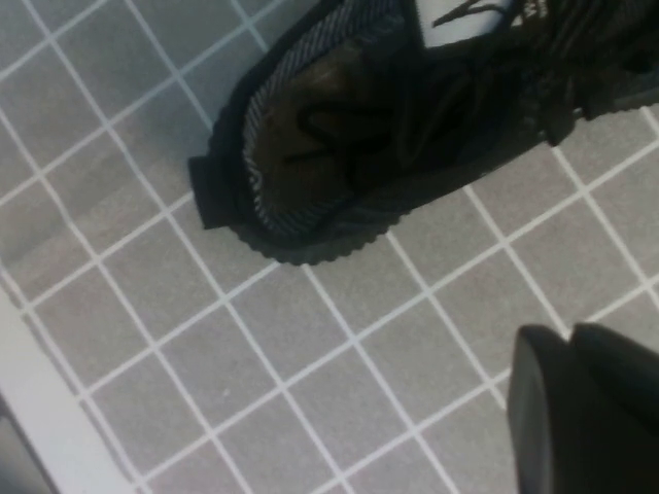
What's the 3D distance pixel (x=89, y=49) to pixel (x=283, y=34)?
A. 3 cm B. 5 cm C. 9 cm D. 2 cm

C

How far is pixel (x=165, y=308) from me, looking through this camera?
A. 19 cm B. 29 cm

B

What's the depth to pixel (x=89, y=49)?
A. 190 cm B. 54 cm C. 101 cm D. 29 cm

D

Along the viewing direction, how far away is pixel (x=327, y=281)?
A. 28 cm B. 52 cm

A

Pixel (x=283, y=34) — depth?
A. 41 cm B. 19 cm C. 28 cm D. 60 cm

C

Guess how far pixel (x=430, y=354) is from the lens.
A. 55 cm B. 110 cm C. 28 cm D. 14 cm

C

